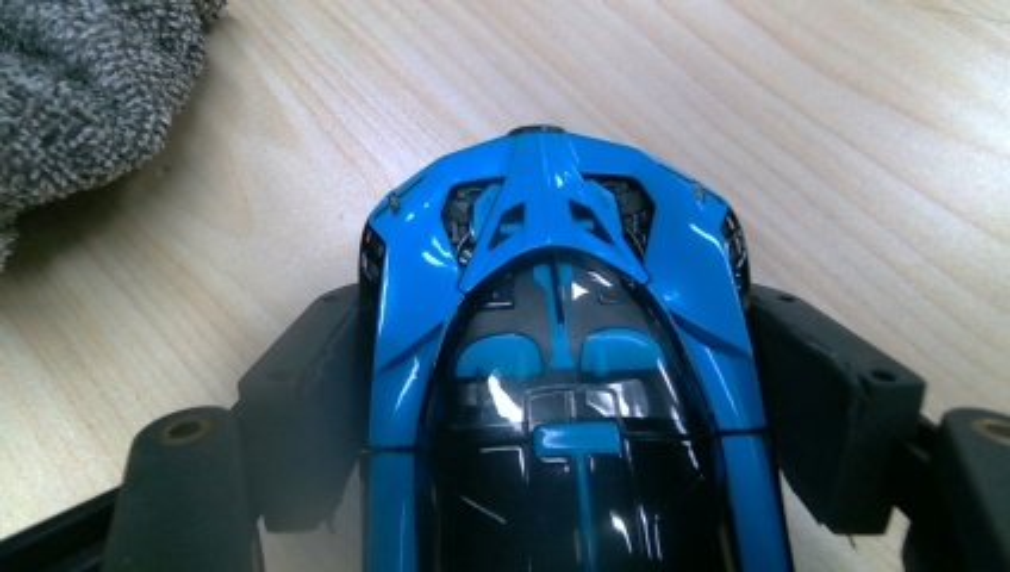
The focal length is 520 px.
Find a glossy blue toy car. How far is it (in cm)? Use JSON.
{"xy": [570, 456], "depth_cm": 6.5}
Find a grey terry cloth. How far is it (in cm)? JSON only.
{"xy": [98, 56], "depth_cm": 10.1}
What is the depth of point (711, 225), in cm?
8.1
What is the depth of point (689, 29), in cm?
13.1
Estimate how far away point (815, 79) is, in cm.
12.6
